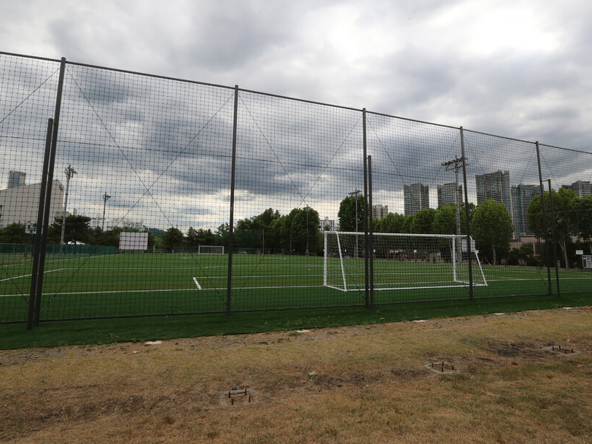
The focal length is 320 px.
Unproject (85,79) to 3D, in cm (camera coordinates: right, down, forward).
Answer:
(-385, -260, 565)

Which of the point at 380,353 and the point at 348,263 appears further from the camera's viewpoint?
the point at 348,263

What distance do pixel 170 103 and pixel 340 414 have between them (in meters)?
5.93

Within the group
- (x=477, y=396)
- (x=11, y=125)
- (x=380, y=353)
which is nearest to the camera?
(x=477, y=396)

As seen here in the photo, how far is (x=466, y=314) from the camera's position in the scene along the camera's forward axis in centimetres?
698

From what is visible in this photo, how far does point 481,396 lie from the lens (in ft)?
9.66

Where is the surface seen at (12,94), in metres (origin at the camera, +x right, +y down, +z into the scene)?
(-4.81, -2.16, 5.20)

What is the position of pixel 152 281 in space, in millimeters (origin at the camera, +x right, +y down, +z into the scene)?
(-5926, 2450, 12800)

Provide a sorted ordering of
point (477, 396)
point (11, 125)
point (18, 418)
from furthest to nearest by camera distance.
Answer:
1. point (11, 125)
2. point (477, 396)
3. point (18, 418)

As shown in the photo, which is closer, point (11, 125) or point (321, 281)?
point (11, 125)

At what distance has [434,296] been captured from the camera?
978cm

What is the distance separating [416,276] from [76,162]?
14791 mm

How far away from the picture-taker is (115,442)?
84.4 inches

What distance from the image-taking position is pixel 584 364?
3953 mm

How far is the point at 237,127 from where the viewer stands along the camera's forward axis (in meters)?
6.45

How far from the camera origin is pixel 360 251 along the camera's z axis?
11681 mm

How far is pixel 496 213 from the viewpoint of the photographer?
17582 mm

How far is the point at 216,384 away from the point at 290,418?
3.36 feet

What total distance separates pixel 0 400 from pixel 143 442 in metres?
1.72

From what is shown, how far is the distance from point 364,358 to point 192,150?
464 cm

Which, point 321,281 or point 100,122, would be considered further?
point 321,281

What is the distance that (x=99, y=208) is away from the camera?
5350 mm

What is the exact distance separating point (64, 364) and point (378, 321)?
5.01 meters
